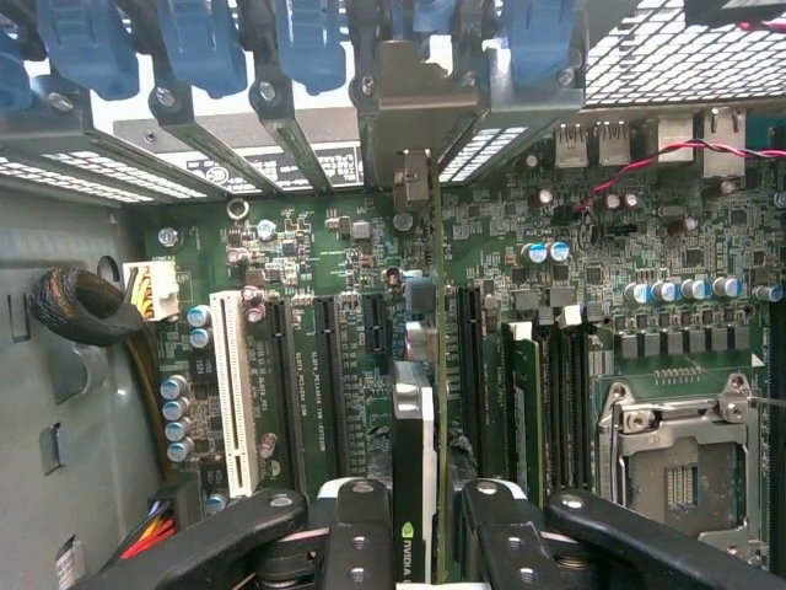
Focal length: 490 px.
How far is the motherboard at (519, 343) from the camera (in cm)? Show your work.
True span ≈ 26.6 cm
Edges: (177, 317), (769, 363)
Span in pixels = sqrt((769 - 177)^2 + (363 - 317)^2) = 594 px
Distance = focal length * true span / span in pixels = 490 * 26.6 / 594 = 21.9 cm
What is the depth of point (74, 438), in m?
0.16
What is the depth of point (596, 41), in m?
0.11
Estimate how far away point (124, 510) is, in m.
0.19
